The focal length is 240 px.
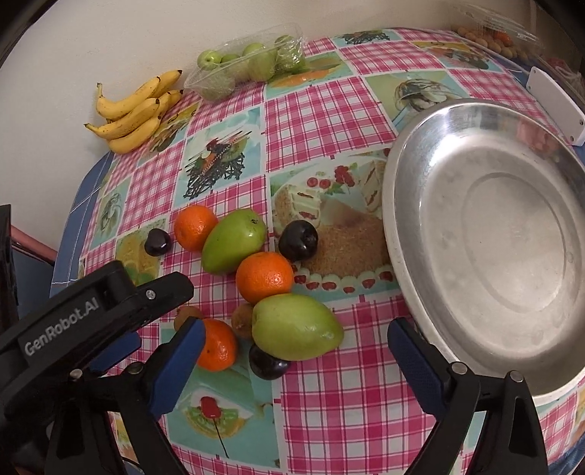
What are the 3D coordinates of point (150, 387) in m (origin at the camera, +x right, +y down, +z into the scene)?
(-0.047, 0.047, 0.054)

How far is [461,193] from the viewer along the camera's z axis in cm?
14.4

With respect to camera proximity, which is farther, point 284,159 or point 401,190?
point 284,159

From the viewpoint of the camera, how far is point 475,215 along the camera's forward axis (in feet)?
0.442

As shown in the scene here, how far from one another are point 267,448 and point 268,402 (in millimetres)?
41

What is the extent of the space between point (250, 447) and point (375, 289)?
152mm

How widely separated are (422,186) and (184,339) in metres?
0.177

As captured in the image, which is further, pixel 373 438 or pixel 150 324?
pixel 150 324

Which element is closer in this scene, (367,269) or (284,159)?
(367,269)

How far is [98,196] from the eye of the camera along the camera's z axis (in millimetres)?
384

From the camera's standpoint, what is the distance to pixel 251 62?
0.253 meters

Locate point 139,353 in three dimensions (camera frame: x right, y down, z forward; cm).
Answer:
(-16.4, 11.9, 18.7)

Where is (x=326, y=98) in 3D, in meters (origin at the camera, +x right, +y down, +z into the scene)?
(0.038, -0.160, 0.231)

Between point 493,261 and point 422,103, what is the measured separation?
17.3cm

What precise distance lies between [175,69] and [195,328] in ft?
1.640

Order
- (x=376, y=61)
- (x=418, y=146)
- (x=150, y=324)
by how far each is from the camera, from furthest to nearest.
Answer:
(x=376, y=61)
(x=150, y=324)
(x=418, y=146)

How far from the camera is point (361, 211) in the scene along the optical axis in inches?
6.59

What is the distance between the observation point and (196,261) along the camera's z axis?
8.00 inches

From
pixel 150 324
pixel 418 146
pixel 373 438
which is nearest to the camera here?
pixel 373 438

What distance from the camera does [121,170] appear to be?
14.59 inches

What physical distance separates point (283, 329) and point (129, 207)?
1.051 ft

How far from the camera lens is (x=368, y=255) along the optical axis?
0.153 metres

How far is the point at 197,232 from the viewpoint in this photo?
175 mm
